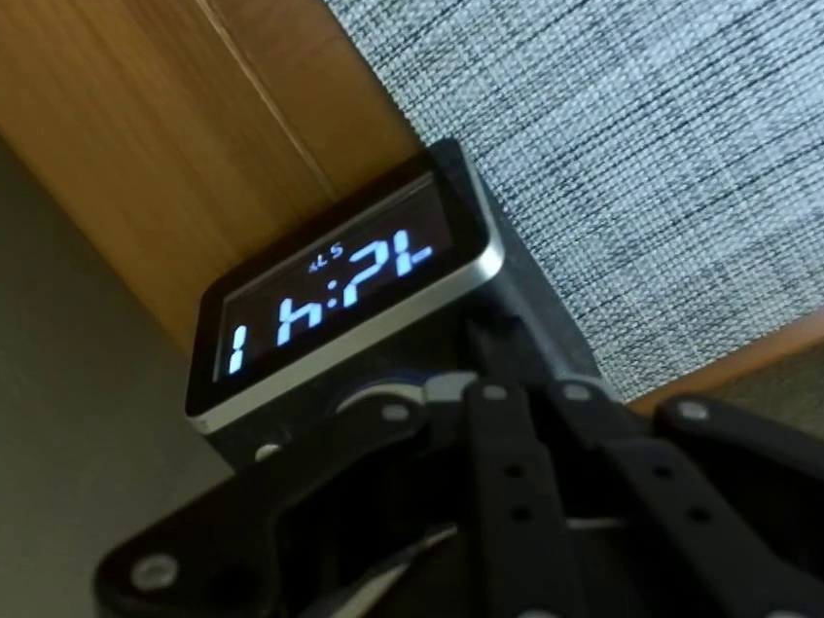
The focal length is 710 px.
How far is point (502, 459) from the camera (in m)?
0.100
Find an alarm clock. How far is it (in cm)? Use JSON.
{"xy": [336, 314], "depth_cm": 19.2}
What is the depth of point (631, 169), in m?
0.220
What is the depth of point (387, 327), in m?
0.181
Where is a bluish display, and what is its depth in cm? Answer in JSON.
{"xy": [375, 251], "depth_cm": 20.1}
